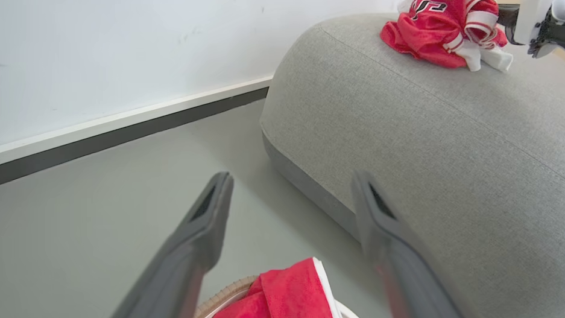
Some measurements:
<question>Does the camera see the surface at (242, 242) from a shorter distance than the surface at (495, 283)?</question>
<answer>nope</answer>
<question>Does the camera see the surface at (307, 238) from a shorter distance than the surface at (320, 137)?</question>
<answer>nope</answer>
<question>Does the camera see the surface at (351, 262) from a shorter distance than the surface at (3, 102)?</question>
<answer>nope</answer>
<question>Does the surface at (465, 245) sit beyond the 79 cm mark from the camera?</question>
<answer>nope</answer>
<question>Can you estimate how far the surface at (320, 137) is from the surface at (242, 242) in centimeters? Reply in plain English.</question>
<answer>~22.9 cm</answer>
